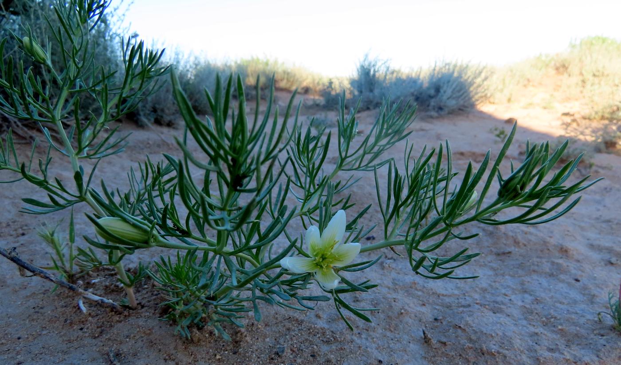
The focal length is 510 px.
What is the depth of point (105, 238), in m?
0.172
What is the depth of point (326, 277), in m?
0.202
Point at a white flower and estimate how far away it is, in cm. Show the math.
Location: (324, 252)
Edge pixels: (302, 273), (346, 220)
Span in pixels = √((346 − 302)² + (273 − 220)²) = 69 px
Real span ≈ 2.7 cm
Distance from the camera = focal length × real span ÷ span in pixels = 510 × 2.7 ÷ 69 = 20.0 cm
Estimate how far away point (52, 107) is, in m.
0.256
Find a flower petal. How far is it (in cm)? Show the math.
Location: (334, 230)
Edge pixels: (324, 248), (344, 211)
Span in pixels = √((344 − 324)² + (248 − 211)²) = 42 px
Real span ≈ 1.7 cm
Distance from the camera = focal length × real span ÷ span in pixels = 510 × 1.7 ÷ 42 = 20.6 cm
